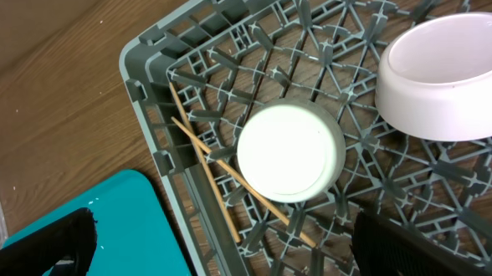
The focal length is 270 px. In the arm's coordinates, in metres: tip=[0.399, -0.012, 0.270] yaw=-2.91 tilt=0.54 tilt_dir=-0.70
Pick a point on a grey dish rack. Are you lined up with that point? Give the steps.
Grey dish rack: at (280, 36)
Going straight down, the gripper lands at: (286, 160)
Error right in the picture ≈ -0.020 m
Error up in the picture ≈ 0.151 m
Picture right, in the arm's axes = (cos(yaw), sin(yaw)) = (cos(-2.91), sin(-2.91)) = (-0.973, -0.230)
Picture up, in the arm's axes = (-sin(yaw), cos(yaw)) = (0.230, -0.973)
Move = error right · picture right + error up · picture up = -0.020 · (-0.973, -0.230) + 0.151 · (0.230, -0.973) = (0.054, -0.142) m
Target = tip + move = (0.399, -0.012) + (0.054, -0.142) = (0.453, -0.154) m
Length of the move = √(0.054² + (-0.142)²) = 0.152 m
Lined up (within 0.02 m)? 0.152 ≥ 0.02, so no
